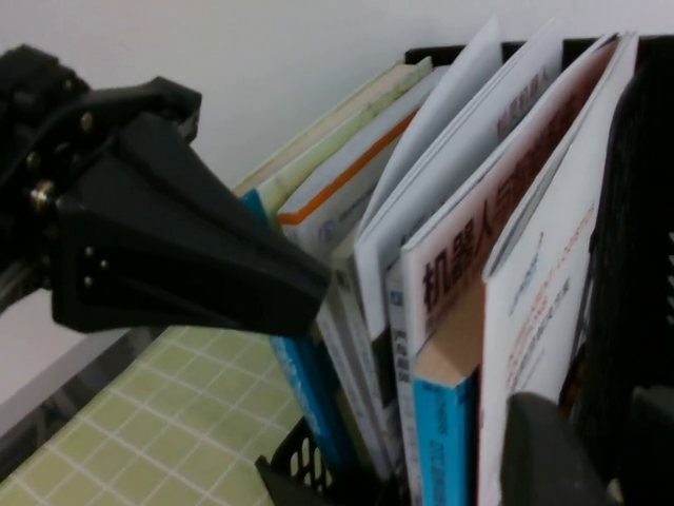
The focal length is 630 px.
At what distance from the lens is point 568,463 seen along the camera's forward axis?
0.283 feet

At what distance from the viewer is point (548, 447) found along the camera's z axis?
90 mm

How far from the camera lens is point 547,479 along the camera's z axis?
8.2cm
